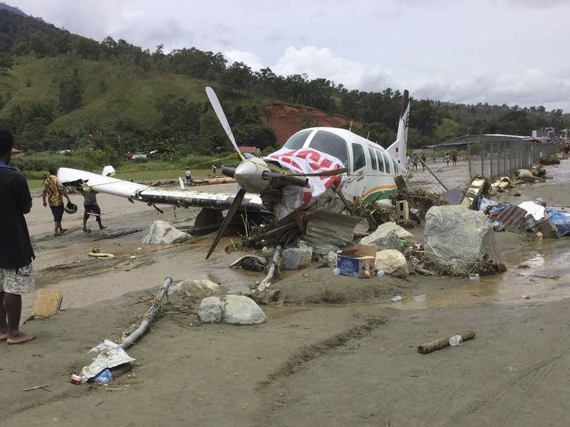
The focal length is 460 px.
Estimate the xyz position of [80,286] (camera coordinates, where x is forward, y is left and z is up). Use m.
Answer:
(7.37, 3.29, -1.17)

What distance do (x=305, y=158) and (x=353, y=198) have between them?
7.05 ft

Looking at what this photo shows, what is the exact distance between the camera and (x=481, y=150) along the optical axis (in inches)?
835

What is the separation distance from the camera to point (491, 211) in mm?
12227

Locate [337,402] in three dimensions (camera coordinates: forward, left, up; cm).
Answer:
(324, -36, -132)

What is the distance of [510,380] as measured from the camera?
3.52m

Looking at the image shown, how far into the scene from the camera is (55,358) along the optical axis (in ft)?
12.7

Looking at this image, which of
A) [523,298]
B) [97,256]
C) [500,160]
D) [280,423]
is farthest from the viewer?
[500,160]

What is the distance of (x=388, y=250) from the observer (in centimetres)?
736

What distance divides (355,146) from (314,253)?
3222 millimetres

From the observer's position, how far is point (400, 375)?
3661 mm

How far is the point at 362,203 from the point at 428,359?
7284 millimetres

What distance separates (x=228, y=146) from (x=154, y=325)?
213ft

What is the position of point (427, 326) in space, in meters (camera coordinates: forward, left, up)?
(4.89, -1.49, -1.18)

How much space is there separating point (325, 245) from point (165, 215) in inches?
446

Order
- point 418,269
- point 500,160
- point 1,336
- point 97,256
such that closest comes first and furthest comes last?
point 1,336
point 418,269
point 97,256
point 500,160

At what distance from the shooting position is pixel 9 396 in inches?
126

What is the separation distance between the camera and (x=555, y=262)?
8086 mm

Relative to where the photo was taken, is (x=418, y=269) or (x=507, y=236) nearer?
(x=418, y=269)

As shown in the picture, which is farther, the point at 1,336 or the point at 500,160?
the point at 500,160

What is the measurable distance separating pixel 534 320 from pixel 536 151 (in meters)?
37.6

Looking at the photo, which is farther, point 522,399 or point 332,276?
point 332,276

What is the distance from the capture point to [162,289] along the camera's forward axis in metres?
5.80
